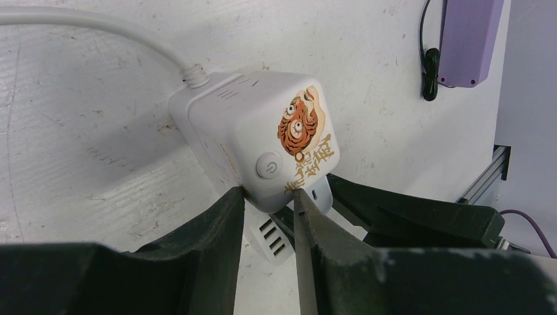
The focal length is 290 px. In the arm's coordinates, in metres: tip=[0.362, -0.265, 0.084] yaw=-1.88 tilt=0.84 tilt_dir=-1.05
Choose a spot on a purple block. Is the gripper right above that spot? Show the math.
Purple block: at (472, 16)
Spot straight below the gripper: (267, 193)
Error right in the image: about 0.325 m
Error up in the image: about 0.126 m
Image right, in the arm's axes = (cos(yaw), sin(yaw)) = (cos(-1.88), sin(-1.88)) = (-0.304, -0.953)
Image up, in the arm's axes = (-sin(yaw), cos(yaw)) = (0.953, -0.304)
Move = error right * image right + error up * image up = 0.325 * (-0.304, -0.953) + 0.126 * (0.953, -0.304) = (0.021, -0.348) m
New position = tip + move = (0.362, -0.265) + (0.021, -0.348) = (0.383, -0.613) m
Distance to move = sqrt(0.021^2 + (-0.348)^2) = 0.349 m
Lined up (within 0.02 m)? 0.349 >= 0.02, so no
